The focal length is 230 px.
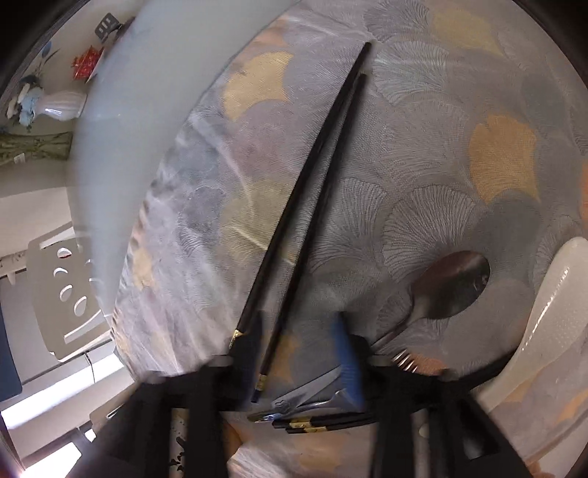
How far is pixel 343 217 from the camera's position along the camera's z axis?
4.51 inches

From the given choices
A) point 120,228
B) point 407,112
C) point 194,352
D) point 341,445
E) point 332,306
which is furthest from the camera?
point 120,228

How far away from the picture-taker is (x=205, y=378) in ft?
0.214

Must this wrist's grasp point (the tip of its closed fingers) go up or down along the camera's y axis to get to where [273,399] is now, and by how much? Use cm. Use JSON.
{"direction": "down", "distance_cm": 8.0}

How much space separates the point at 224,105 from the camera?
0.122m

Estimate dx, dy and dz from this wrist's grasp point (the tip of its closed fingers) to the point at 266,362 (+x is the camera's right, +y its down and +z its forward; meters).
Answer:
(-0.022, 0.039, 0.025)

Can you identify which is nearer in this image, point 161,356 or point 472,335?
point 472,335

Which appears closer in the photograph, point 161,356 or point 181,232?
point 181,232

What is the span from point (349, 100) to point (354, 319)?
0.123m

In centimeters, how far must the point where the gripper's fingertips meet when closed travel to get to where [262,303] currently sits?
2.8

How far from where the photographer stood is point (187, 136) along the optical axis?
0.450ft

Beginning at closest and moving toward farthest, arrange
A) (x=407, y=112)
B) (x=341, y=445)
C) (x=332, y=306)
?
(x=407, y=112), (x=332, y=306), (x=341, y=445)

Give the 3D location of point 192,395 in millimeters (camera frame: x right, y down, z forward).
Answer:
(-32, 42, 56)

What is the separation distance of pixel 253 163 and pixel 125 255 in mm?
197

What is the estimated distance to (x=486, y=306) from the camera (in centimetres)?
9.2

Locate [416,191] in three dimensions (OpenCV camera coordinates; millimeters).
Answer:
(60, -34, 98)

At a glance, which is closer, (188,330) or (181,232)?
(181,232)

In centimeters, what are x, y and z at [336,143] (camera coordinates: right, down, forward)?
(2.2, -6.1, 10.7)

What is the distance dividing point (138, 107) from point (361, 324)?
311mm

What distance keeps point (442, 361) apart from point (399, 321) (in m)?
0.043

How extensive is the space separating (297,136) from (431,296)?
11.4 centimetres

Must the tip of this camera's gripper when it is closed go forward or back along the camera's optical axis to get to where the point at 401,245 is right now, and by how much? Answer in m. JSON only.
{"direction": "back", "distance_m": 0.023}

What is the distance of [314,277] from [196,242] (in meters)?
0.089

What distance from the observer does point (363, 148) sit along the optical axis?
0.103 meters

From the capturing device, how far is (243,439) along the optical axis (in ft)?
0.667

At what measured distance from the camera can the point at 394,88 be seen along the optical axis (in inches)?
3.44

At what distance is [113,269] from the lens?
0.243m
